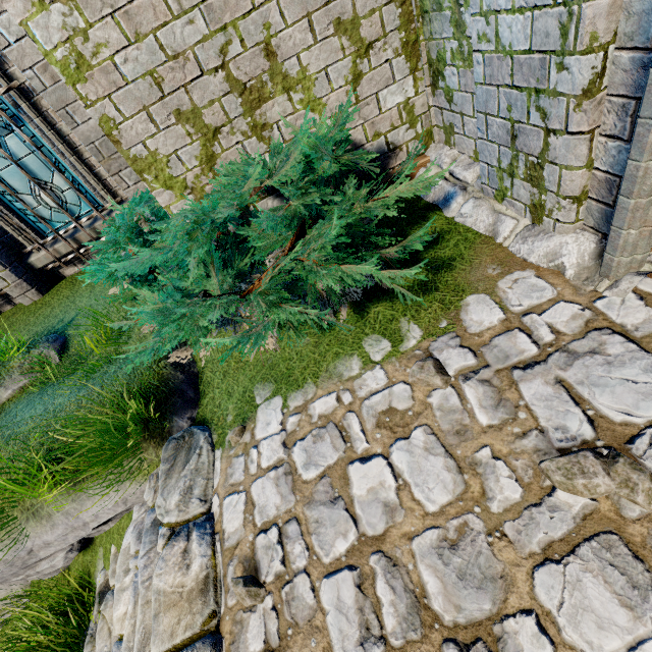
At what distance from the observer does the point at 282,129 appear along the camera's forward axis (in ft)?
10.6

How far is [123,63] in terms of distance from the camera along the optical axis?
2.65 metres

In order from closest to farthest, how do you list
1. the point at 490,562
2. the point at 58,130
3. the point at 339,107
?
the point at 490,562 → the point at 339,107 → the point at 58,130

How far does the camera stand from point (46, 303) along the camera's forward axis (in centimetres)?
598

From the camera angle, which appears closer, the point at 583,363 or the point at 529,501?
the point at 529,501

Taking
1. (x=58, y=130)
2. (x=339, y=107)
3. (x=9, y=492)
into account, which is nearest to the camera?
(x=339, y=107)

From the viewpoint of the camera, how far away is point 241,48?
2766mm

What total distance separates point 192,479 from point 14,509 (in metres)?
1.95

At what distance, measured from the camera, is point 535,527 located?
149cm

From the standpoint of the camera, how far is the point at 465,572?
153 cm

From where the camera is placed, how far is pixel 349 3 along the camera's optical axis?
108 inches

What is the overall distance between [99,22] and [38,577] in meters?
5.88

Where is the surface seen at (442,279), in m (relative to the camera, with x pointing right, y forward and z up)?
(0.93, 2.61, 0.37)

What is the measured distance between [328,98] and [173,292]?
2356 mm

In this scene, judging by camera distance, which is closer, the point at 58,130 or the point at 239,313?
the point at 239,313

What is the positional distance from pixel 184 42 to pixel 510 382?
11.6 ft

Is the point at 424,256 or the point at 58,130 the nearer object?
the point at 424,256

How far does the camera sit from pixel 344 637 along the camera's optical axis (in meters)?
1.59

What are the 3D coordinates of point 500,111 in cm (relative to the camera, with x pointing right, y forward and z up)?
(118, 220, 145)

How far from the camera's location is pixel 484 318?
222cm

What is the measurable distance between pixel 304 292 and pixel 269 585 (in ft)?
5.94

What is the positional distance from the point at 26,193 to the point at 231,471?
249 inches

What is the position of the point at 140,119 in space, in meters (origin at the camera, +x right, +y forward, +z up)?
(-1.65, 2.90, 1.84)
